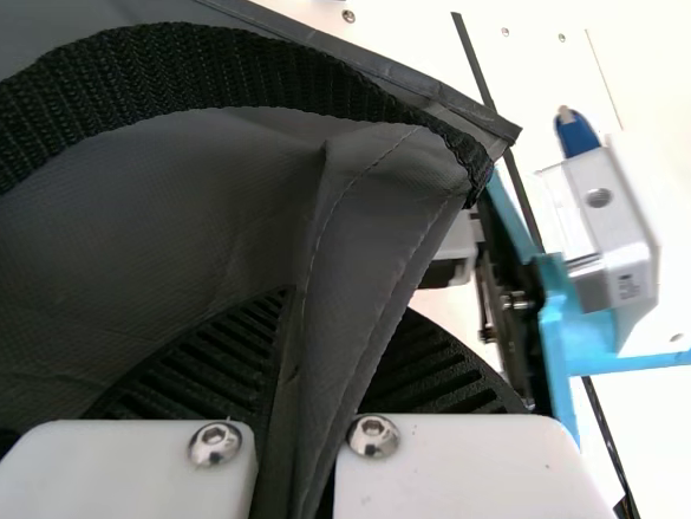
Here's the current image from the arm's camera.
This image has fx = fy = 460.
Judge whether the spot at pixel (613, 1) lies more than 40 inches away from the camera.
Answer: Nope
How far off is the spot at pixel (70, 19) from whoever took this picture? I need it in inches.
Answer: 12.2
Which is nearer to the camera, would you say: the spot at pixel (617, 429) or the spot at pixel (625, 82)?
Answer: spot at pixel (617, 429)
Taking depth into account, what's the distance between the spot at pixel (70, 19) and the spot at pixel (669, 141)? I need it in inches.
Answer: 29.2
